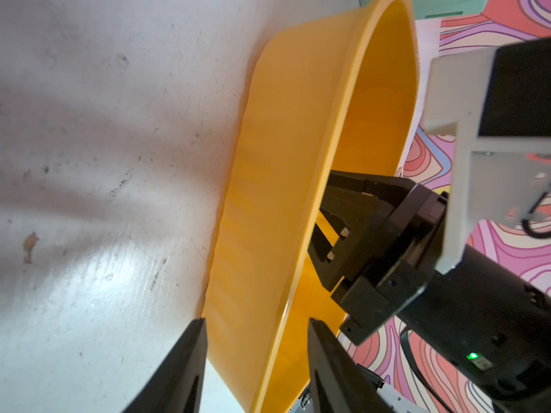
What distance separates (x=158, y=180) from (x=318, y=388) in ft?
0.337

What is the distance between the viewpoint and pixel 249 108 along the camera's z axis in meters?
0.127

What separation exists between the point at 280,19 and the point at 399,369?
2.971 ft

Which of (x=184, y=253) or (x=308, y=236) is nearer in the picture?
(x=308, y=236)

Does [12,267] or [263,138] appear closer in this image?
[12,267]

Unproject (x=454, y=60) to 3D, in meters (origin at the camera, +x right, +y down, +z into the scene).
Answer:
(0.075, -0.058, 0.103)

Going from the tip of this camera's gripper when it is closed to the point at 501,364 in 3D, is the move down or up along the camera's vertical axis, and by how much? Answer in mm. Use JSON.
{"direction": "down", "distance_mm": 24}

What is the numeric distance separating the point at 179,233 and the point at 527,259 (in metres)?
0.852

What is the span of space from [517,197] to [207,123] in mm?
144

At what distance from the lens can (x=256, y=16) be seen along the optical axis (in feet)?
0.397

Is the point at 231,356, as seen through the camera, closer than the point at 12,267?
No

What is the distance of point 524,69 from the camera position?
0.302 feet

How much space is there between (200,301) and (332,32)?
0.521 feet

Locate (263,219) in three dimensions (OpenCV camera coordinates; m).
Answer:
(-0.006, 0.006, 0.115)

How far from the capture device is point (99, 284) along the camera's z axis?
0.096 meters

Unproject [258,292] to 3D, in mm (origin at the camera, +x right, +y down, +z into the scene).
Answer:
(-9, 40, 116)

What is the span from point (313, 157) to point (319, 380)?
7.8cm

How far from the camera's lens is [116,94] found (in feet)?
0.264

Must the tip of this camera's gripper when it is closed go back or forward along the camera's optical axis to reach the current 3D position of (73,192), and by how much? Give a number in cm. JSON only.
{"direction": "back", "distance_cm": 1.7}

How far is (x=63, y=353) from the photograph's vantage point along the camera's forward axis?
0.303 ft

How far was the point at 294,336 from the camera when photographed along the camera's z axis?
0.742 feet

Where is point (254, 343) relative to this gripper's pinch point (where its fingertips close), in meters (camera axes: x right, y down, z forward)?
(-0.003, 0.015, 0.021)

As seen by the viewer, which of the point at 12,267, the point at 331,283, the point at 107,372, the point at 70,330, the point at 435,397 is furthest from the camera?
the point at 435,397

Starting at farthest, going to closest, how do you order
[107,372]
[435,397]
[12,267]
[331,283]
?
1. [435,397]
2. [331,283]
3. [107,372]
4. [12,267]

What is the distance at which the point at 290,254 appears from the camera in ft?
0.335

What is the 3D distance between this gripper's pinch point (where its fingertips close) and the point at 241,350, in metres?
0.037

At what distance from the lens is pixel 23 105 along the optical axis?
6.2cm
